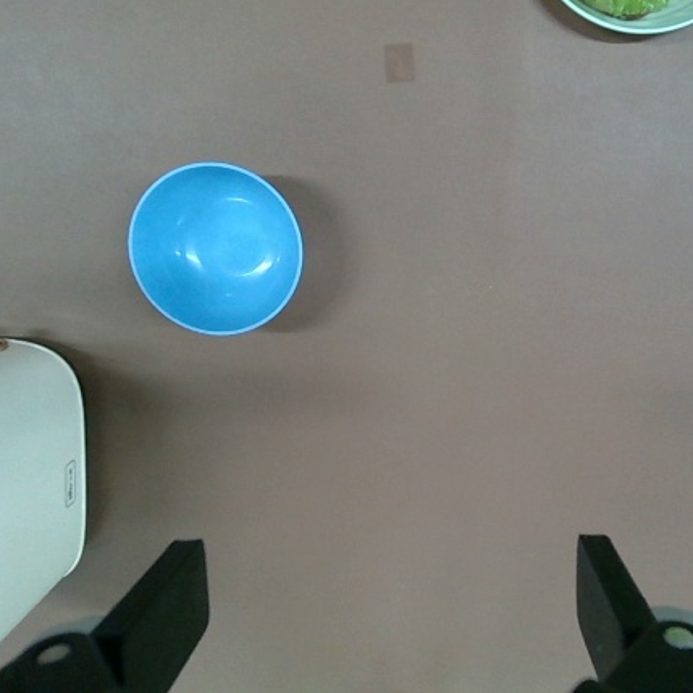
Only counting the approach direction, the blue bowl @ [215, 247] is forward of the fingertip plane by 37 cm.
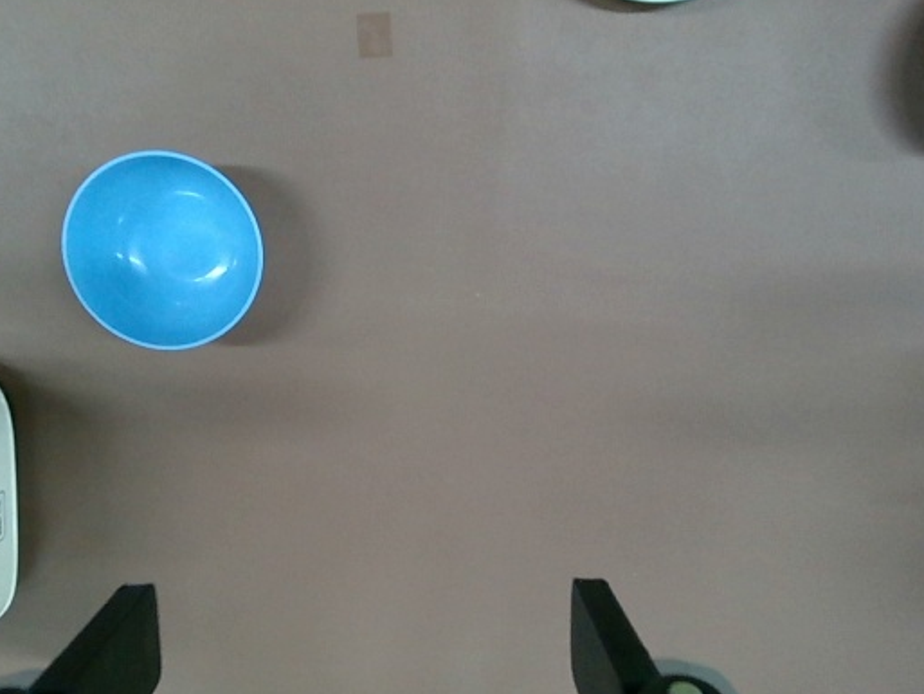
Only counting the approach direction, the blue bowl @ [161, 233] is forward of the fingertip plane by 35 cm.
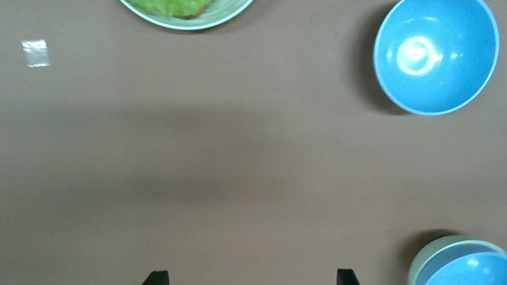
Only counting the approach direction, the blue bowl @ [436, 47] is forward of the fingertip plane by 25 cm.
